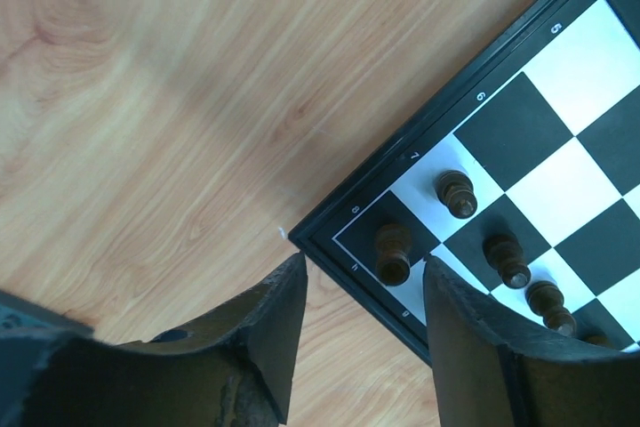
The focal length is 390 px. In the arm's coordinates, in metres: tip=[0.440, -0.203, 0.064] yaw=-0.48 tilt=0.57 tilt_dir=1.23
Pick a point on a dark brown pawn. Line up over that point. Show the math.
Dark brown pawn: at (394, 235)
Going straight down, the gripper lands at: (370, 236)
Offset right in the picture: about 0.011 m
Offset up in the picture: about 0.002 m
Picture right, in the arm's axes = (cos(yaw), sin(yaw)) = (cos(-0.48), sin(-0.48)) = (0.887, -0.462)
Picture up, in the arm's axes = (-sin(yaw), cos(yaw)) = (0.462, 0.887)
Move = offset right * picture right + offset up * picture up = 0.011 * (0.887, -0.462) + 0.002 * (0.462, 0.887) = (0.011, -0.003) m
Target = tip + move = (0.440, -0.203) + (0.011, -0.003) = (0.451, -0.206) m
Distance to move = sqrt(0.011^2 + (-0.003)^2) = 0.011 m
Lined up before the move (within 0.02 m)? 0.011 < 0.02, so yes
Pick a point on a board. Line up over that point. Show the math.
Board: at (582, 122)
Going straight down, the gripper lands at: (370, 236)
Offset right in the picture: about 0.085 m
Offset up in the picture: about 0.052 m
Picture right, in the arm's axes = (cos(yaw), sin(yaw)) = (cos(-0.48), sin(-0.48)) = (0.887, -0.462)
Picture up, in the arm's axes = (-sin(yaw), cos(yaw)) = (0.462, 0.887)
Move = offset right * picture right + offset up * picture up = 0.085 * (0.887, -0.462) + 0.052 * (0.462, 0.887) = (0.099, 0.007) m
Target = tip + move = (0.440, -0.203) + (0.099, 0.007) = (0.539, -0.196) m
Distance to move = sqrt(0.099^2 + 0.007^2) = 0.099 m
Lined up before the move (within 0.02 m)? 0.099 >= 0.02, so no
